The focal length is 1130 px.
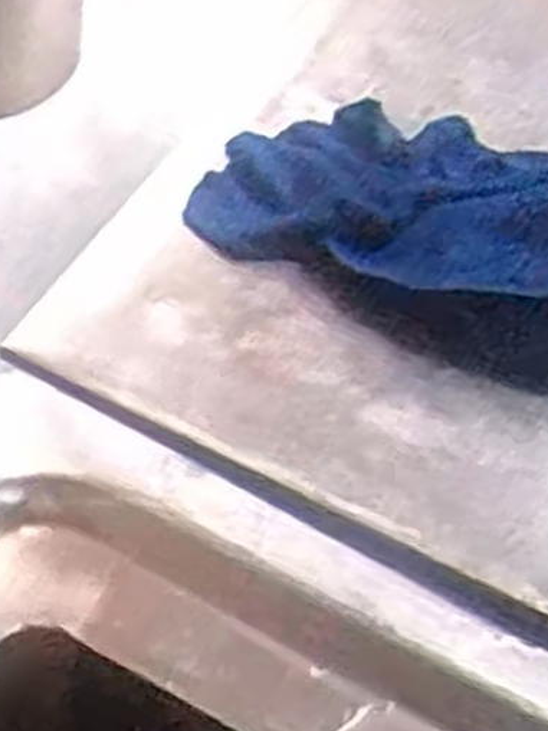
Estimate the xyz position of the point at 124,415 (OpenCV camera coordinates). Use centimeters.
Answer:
(-5.6, 1.9, 41.8)

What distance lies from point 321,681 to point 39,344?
0.539 feet

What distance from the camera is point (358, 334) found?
0.444 metres

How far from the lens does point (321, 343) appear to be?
0.439 meters

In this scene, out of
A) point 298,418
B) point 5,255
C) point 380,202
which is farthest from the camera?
point 5,255

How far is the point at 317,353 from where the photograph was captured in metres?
0.435

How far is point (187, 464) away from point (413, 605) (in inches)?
3.74

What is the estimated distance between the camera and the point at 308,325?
1.459ft

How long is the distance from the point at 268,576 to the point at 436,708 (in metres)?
0.070

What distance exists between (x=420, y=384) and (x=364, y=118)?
134 millimetres

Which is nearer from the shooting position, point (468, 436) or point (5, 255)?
point (468, 436)

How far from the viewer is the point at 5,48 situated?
1560 mm

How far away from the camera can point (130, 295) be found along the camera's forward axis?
447 millimetres

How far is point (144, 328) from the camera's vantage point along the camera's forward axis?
17.18 inches

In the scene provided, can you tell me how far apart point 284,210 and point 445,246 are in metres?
0.069

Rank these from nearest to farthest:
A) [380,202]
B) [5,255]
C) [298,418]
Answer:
[298,418]
[380,202]
[5,255]

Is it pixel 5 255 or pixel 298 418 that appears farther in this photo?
pixel 5 255

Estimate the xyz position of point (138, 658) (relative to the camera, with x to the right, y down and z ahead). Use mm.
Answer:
(-45, 97, 369)

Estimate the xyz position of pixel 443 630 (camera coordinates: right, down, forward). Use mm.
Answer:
(57, 89, 382)

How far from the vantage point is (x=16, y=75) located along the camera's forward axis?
157.1 centimetres

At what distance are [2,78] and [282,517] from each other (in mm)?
1308

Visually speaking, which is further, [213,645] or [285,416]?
[285,416]

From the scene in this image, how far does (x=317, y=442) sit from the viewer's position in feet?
1.357
